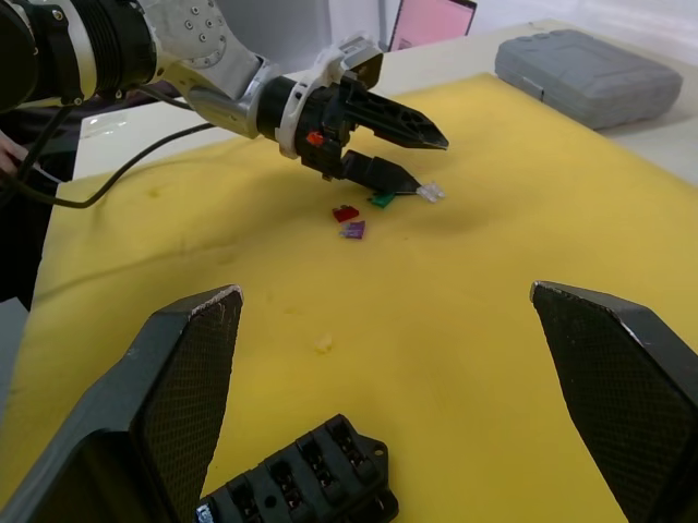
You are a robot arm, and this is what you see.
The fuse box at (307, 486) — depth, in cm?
18 centimeters

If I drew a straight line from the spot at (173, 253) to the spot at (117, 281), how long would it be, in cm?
5 centimeters

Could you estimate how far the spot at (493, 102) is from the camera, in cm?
50 centimeters

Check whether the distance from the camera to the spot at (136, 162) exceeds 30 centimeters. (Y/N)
Y

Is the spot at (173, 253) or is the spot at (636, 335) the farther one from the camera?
The spot at (173, 253)

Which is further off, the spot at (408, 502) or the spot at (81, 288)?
The spot at (81, 288)

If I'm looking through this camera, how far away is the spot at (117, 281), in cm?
32 centimeters

